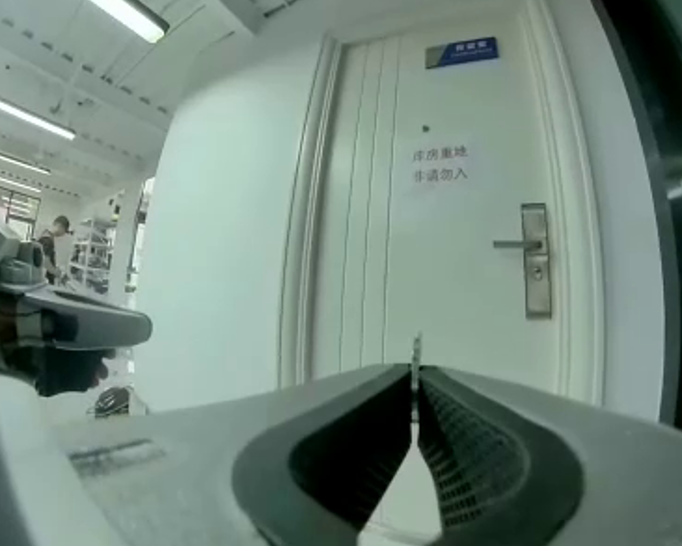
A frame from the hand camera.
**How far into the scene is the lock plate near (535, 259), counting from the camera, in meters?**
0.660 m.

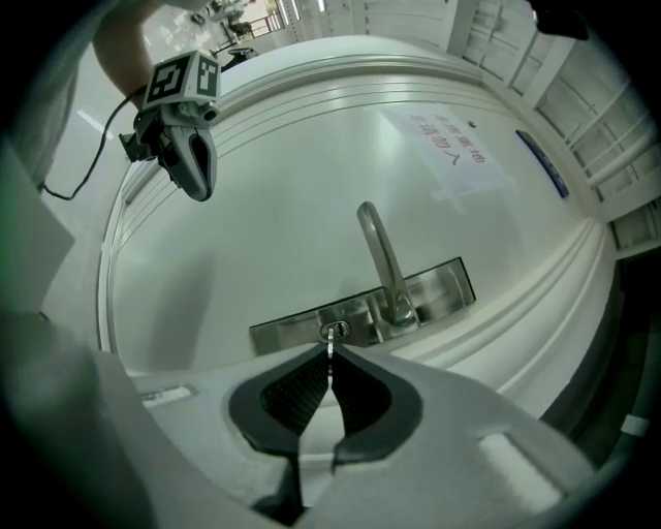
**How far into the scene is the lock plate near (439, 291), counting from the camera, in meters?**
0.186 m.

